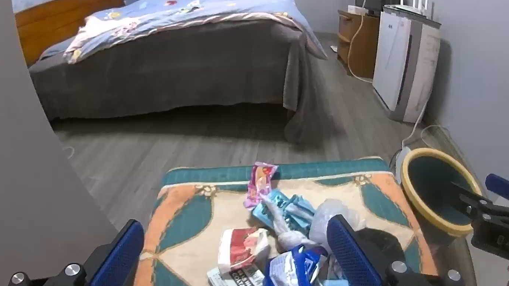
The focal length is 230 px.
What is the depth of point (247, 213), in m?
0.41
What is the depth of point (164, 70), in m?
0.92
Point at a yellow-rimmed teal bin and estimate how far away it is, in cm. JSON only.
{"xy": [428, 171], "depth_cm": 44.7}
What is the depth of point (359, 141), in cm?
90.1
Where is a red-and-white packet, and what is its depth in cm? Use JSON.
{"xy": [243, 247], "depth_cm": 32.3}
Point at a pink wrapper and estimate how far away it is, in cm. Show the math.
Position in the image: (259, 185)
Opposite edges: (248, 183), (271, 189)
Size in pixels = √((271 - 248)² + (189 - 183)²) = 24 px
Physical size ≈ 4.3 cm
Distance = focal length × physical size / size in pixels = 230 × 4.3 / 24 = 41.2 cm
